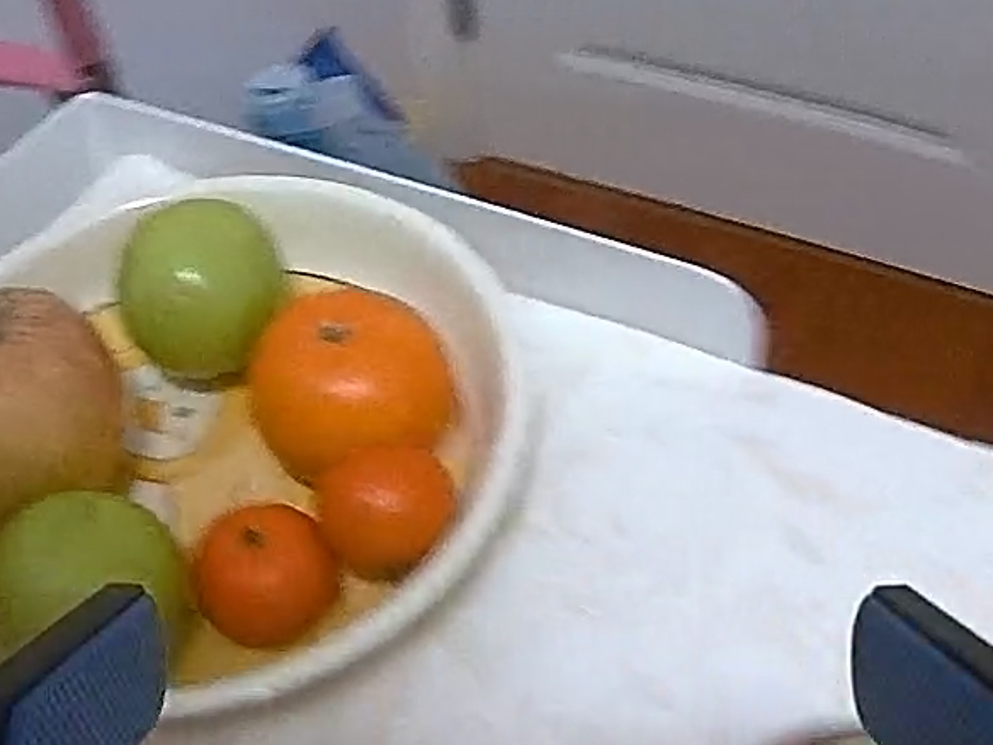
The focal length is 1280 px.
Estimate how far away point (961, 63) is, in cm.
122.7
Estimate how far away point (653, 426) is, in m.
0.371
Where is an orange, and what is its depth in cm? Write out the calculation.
Position in the image: (346, 368)
Opposite edges: (254, 403), (442, 349)
Apparent size = √((442 − 254)² + (403 − 349)²) = 196 px
Physical size ≈ 5.4 cm
Distance from the camera = focal length × physical size / apparent size = 1280 × 5.4 / 196 = 35.3 cm
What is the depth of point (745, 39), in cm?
134.8
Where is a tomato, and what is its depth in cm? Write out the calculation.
Position in the image: (261, 575)
Opposite edges: (192, 575), (337, 575)
Apparent size = 337 − 192 = 145 px
Physical size ≈ 3.7 cm
Distance from the camera = focal length × physical size / apparent size = 1280 × 3.7 / 145 = 32.7 cm
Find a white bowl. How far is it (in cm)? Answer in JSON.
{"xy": [335, 230], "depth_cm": 41.2}
